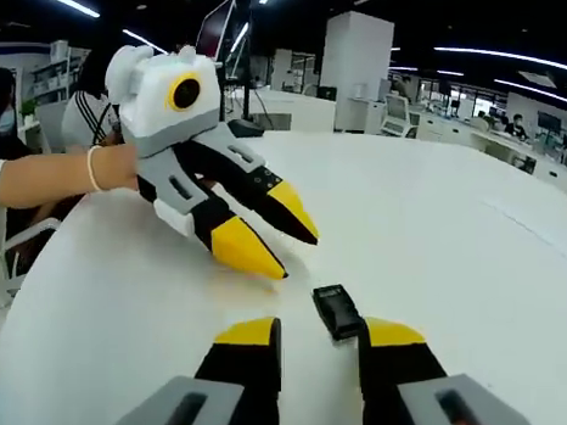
I want to know how far the spot at pixel x=276, y=22 is from the camera.
Answer:
4646 mm
What distance is there between the spot at pixel x=506, y=234 and the spot at pixel x=240, y=208?
Answer:
334 mm
Can you estimate how far the spot at pixel x=284, y=144 is from the spot at pixel x=276, y=22?
Answer:
5836 mm
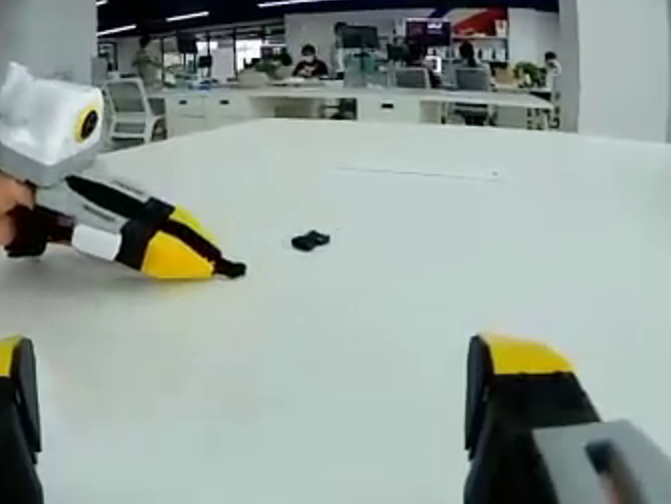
I want to know how far the spot at pixel x=206, y=215 is from the camera.
Answer:
429 mm
What distance is there between the spot at pixel x=110, y=27 and the spot at pixel x=162, y=55?
Answer:
1016 mm
Can you estimate how far the spot at pixel x=458, y=493 is from the spot at pixel x=16, y=173?
Answer:
313 mm
